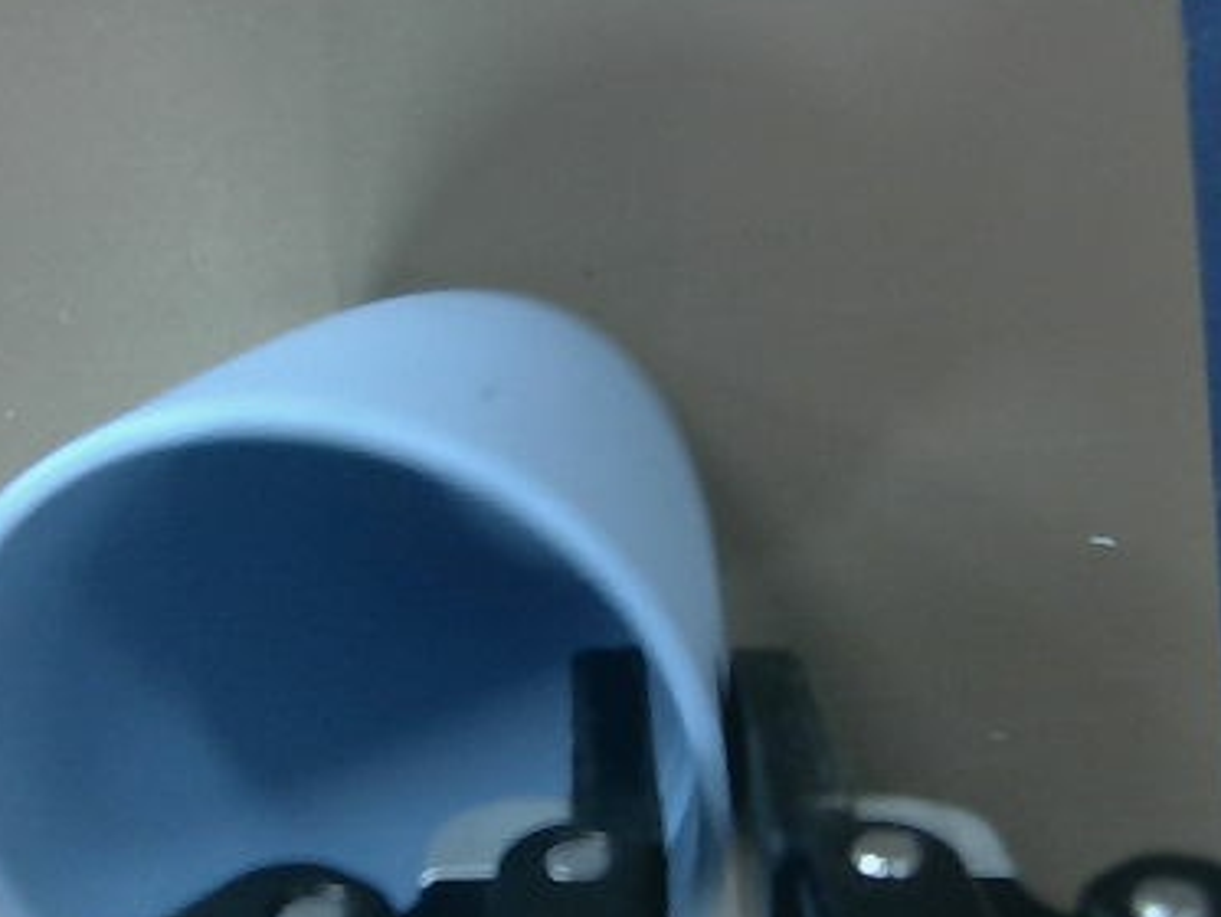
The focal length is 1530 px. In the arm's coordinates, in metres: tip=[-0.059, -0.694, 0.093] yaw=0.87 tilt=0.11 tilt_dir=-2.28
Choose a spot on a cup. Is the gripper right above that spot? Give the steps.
Cup: at (273, 620)
Spot straight below the gripper: (690, 743)
Error right in the picture ~ -0.060 m
Error up in the picture ~ -0.006 m (as if seen from straight overhead; perspective puts the point's pixel above the landing spot)
Picture right, in the arm's axes = (cos(yaw), sin(yaw)) = (cos(0.87), sin(0.87)) = (0.645, 0.764)
Picture up, in the arm's axes = (-sin(yaw), cos(yaw)) = (-0.764, 0.645)
Move = error right * picture right + error up * picture up = -0.060 * (0.645, 0.764) + (-0.006) * (-0.764, 0.645) = (-0.034, -0.050) m
Goal = tip + move = (-0.059, -0.694) + (-0.034, -0.050) = (-0.093, -0.744) m
Distance to move = sqrt((-0.034)**2 + (-0.050)**2) = 0.060 m
Lined up (within 0.02 m)? 0.060 >= 0.02, so no
